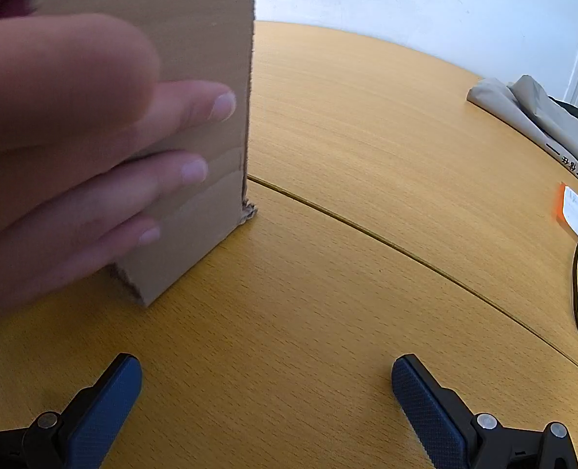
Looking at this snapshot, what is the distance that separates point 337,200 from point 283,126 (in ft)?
0.331

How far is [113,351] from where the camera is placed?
108mm

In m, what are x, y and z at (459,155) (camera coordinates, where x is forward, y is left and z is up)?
(0.240, -0.158, 0.077)

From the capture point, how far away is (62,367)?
0.322 feet

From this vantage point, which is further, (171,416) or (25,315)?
(25,315)

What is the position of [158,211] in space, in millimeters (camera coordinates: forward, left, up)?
(102, 47, 9)

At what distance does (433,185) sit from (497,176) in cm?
9.4

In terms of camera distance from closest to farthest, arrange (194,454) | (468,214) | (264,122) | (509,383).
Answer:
(194,454)
(509,383)
(468,214)
(264,122)

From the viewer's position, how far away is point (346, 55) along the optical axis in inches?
18.42

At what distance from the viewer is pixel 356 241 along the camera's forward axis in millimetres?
158

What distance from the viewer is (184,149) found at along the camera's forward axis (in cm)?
9.7

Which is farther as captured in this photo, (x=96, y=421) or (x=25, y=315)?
(x=25, y=315)

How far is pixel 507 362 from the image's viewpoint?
0.112 metres

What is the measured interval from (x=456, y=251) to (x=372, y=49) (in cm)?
57.3

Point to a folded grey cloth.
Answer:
[549,124]

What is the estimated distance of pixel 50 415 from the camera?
2.09 inches

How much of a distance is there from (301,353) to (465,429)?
7.2 centimetres

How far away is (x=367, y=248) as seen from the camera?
0.511ft
